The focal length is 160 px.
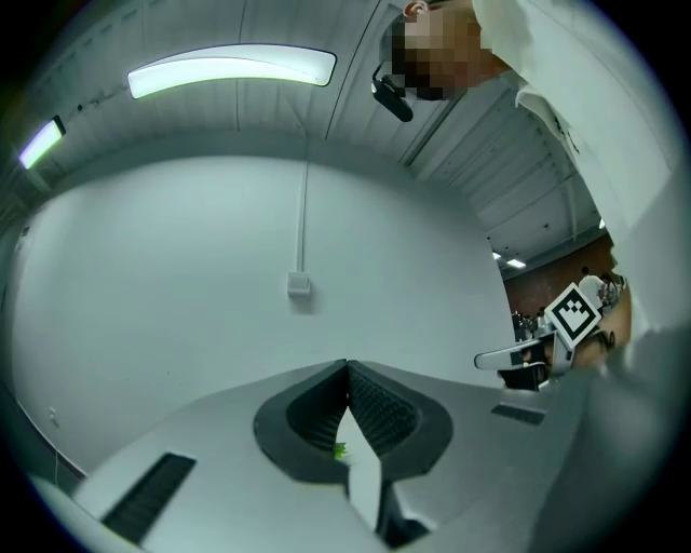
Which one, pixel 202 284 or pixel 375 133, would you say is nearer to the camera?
pixel 202 284

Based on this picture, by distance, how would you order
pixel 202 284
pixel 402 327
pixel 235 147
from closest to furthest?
pixel 202 284 < pixel 402 327 < pixel 235 147

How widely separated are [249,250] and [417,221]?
1112 mm

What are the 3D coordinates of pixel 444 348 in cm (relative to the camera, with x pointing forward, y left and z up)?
(82.5, -57.7, -41.0)

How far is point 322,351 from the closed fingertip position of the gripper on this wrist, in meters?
0.583

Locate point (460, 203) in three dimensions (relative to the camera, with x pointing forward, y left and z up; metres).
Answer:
(1.596, -1.361, 0.889)

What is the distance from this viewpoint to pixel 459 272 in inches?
43.48

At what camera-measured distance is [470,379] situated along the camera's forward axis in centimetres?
80.7

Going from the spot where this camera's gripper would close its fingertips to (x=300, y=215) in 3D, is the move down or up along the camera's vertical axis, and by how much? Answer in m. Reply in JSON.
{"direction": "up", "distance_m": 0.390}

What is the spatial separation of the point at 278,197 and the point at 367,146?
3.601 ft

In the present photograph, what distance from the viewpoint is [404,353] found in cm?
73.5

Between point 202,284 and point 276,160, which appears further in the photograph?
point 276,160

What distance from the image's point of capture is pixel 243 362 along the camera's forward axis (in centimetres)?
52.2

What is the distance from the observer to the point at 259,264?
0.669 meters

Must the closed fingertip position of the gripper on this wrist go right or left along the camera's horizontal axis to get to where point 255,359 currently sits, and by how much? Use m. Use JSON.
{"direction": "left", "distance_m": 0.355}

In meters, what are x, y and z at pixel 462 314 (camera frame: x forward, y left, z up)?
(0.965, -0.803, -0.251)

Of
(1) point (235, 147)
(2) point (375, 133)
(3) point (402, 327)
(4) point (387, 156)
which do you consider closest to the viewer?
(3) point (402, 327)

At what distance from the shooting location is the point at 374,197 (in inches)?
41.92

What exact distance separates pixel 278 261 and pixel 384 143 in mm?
1484

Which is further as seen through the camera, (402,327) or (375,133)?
(375,133)

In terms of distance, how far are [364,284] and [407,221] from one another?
62.8 centimetres

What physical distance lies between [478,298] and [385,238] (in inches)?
36.90

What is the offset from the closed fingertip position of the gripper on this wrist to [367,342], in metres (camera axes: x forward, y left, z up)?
(0.590, -0.091, -0.238)

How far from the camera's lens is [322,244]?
79.8 cm

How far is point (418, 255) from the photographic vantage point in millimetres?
999

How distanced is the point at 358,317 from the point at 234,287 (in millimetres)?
555

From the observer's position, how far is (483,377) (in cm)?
85.2
